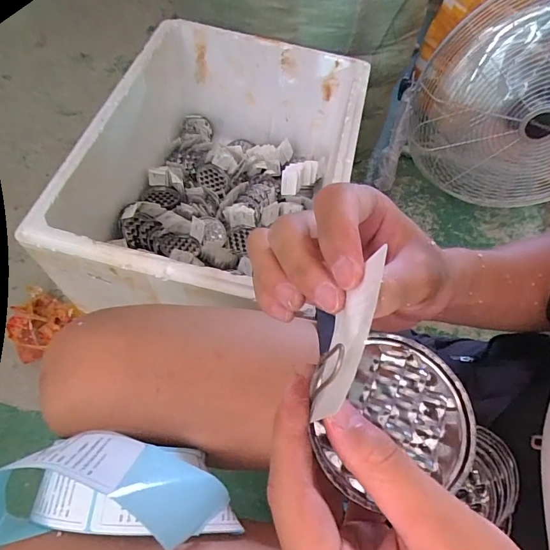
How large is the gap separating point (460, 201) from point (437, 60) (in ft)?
1.234

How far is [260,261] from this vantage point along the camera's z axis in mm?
216

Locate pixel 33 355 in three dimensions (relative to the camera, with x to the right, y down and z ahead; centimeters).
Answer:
(-45.2, 15.0, 75.3)

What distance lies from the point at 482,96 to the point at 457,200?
28.4 centimetres

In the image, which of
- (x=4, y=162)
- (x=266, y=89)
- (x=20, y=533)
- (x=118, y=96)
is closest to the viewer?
(x=20, y=533)

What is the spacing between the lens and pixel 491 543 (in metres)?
0.145

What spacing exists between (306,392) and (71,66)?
1.409m

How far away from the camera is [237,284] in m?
0.549

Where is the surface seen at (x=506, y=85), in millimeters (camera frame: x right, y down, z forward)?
(462, -377, 803)

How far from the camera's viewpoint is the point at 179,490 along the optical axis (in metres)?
0.266

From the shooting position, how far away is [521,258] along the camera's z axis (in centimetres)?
33.6

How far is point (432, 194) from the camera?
1047mm

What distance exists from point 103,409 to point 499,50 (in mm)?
895

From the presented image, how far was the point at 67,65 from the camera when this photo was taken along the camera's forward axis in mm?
1221

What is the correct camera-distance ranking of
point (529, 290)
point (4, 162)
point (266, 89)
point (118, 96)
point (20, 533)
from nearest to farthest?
point (20, 533) → point (529, 290) → point (118, 96) → point (266, 89) → point (4, 162)

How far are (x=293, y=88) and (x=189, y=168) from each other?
0.303m

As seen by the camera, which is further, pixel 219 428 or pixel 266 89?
pixel 266 89

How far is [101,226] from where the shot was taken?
734mm

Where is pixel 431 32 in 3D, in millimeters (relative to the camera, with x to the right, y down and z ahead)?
(423, -654, 1087)

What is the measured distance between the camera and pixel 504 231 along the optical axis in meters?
1.020

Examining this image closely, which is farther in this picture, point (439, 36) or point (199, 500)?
point (439, 36)

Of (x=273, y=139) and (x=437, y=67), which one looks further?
(x=273, y=139)

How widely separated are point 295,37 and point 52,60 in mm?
784
